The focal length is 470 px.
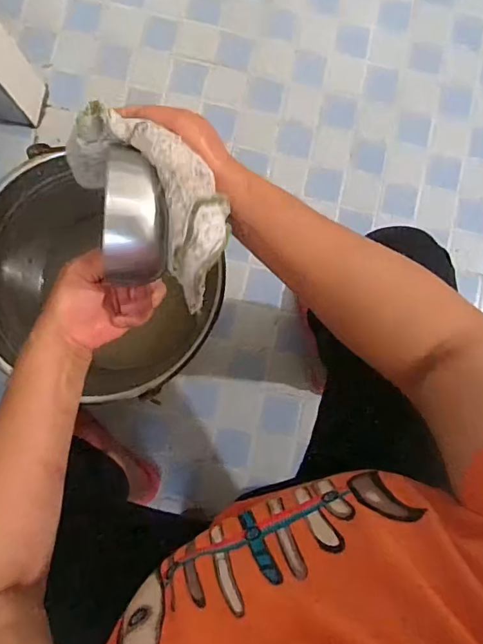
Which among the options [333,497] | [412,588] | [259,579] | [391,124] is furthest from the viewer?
[391,124]

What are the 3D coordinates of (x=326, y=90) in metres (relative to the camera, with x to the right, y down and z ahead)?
(0.167, -0.452, 0.918)

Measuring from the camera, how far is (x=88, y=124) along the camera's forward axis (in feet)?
1.188

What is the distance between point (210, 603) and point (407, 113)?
2.982ft

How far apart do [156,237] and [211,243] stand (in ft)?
0.141

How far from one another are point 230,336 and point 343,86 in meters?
0.535

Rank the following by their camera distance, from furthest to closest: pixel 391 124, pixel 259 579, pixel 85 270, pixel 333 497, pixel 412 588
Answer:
pixel 391 124
pixel 85 270
pixel 333 497
pixel 259 579
pixel 412 588

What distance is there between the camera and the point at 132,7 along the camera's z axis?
927mm

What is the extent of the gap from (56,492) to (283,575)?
0.205 m

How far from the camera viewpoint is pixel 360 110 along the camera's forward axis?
913mm

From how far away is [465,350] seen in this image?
36.3 cm

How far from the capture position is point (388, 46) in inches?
36.09

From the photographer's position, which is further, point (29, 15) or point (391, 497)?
point (29, 15)

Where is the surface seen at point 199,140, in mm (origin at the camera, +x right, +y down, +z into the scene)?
(-32, -137, 355)

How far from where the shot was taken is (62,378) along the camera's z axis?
1.328 feet

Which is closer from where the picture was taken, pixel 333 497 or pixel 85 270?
pixel 333 497

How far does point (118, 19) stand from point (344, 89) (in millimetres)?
465

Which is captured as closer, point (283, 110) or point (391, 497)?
point (391, 497)

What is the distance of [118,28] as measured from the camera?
923mm

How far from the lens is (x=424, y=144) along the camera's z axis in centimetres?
92.0

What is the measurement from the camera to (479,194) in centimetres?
91.1

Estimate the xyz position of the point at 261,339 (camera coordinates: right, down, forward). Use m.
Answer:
(0.037, 0.031, 0.860)

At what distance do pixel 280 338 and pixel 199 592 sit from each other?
57.3cm
